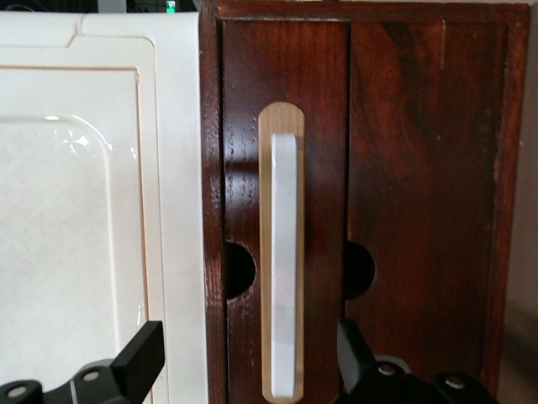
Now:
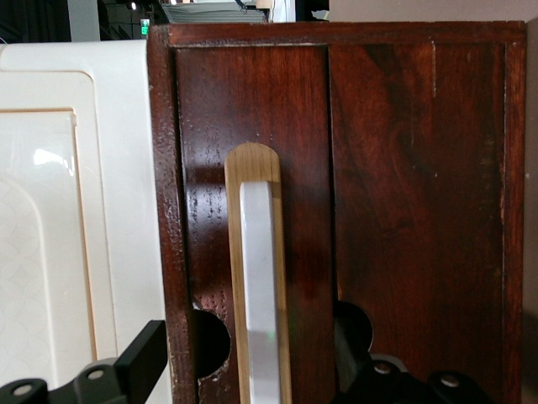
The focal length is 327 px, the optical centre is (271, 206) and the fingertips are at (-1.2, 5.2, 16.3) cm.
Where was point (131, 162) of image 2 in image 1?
[182, 114]
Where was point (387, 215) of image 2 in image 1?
[393, 170]
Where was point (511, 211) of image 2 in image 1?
[504, 174]
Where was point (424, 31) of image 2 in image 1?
[436, 11]
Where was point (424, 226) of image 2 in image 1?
[425, 182]
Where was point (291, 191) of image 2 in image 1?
[313, 146]
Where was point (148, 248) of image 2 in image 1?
[192, 185]
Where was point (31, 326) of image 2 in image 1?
[96, 247]
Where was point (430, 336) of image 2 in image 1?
[426, 277]
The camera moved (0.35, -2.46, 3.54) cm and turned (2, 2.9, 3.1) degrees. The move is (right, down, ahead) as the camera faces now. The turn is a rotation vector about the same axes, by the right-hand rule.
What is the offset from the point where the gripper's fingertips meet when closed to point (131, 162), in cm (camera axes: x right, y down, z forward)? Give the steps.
Match in image 1: (182, 114)
Lens distortion: small
Without the rotation = (182, 114) rotated by (-2, -2.9, -3.1) degrees = (160, 130)
Disparity in y = 130 - 162 = -32 px
Pixels from centre = 130 - 206 = -76 px
Depth = (focal length * move down - pixels from centre * move ahead) / disparity = (327 * (-2.46) - (-76) * 3.54) / (-32) = (-804.42 - (-269.04)) / (-32) = -535.38 / (-32) = 16.7 cm
Right of the camera = (x - centre x) * depth / focal length = (131 - 271) * 16.7 / 327 = -7.1 cm
Down from the camera = (y - centre y) * depth / focal length = (162 - 206) * 16.7 / 327 = -2.2 cm
From the fingertips = (right, down, depth) - fingertips = (-7.1, -2.2, 16.7) - (-1.2, 5.2, 16.3) = (-5.9, -7.4, 0.4) cm
If I closed now, would that point be between the fingertips? no
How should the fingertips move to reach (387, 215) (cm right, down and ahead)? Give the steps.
Match in image 1: (393, 170)
Lens distortion: small
Without the rotation = (393, 170) rotated by (-2, -2.9, -3.1) degrees = (372, 176)
Disparity in y = 176 - 215 = -39 px
Pixels from centre = 176 - 206 = -30 px
Depth = (focal length * move down - pixels from centre * move ahead) / disparity = (327 * (-2.46) - (-30) * 3.54) / (-39) = (-804.42 - (-106.2)) / (-39) = -698.22 / (-39) = 17.9 cm
Right of the camera = (x - centre x) * depth / focal length = (387 - 271) * 17.9 / 327 = 6.3 cm
Down from the camera = (y - centre y) * depth / focal length = (215 - 206) * 17.9 / 327 = 0.5 cm
From the fingertips = (right, down, depth) - fingertips = (6.3, 0.5, 17.9) - (-1.2, 5.2, 16.3) = (7.5, -4.7, 1.6) cm
If I closed now, would that point be between the fingertips? no
